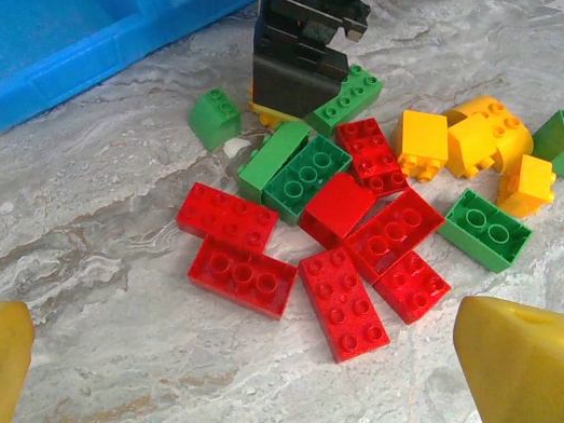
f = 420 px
Reading the picture like a line of English text, which of the small green brick at 214,118 or the larger green brick at 554,139 would you reach last?
A. the larger green brick
B. the small green brick
Answer: A.
If this photo were mirrored horizontally, would the larger green brick at 554,139 appear to the right or left of the small green brick at 214,118?
A. left
B. right
Answer: A.
